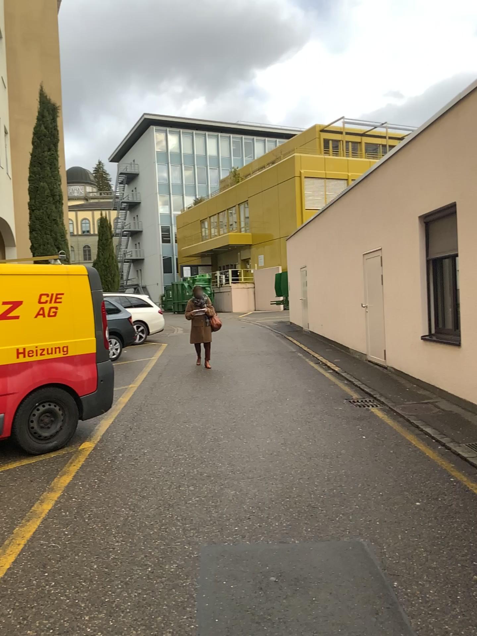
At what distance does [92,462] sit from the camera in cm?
481

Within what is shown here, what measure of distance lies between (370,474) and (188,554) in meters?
1.84

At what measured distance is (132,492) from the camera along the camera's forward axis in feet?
13.4

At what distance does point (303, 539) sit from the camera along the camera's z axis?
3.33 meters

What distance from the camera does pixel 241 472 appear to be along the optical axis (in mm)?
4445

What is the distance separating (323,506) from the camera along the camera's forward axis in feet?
12.4

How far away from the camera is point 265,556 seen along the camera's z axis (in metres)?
3.05

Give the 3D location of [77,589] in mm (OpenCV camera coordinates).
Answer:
(-856, 1482, 2814)

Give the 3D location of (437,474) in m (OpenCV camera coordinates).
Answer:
(1.62, 1.33, 4.28)

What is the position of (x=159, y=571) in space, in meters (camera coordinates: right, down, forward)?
(-0.44, 1.46, 2.96)

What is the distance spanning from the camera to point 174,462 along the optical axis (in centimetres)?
469

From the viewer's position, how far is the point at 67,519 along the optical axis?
3.66 m

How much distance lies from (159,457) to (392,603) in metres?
2.64

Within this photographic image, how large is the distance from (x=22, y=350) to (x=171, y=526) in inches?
96.0

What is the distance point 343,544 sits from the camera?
314 centimetres
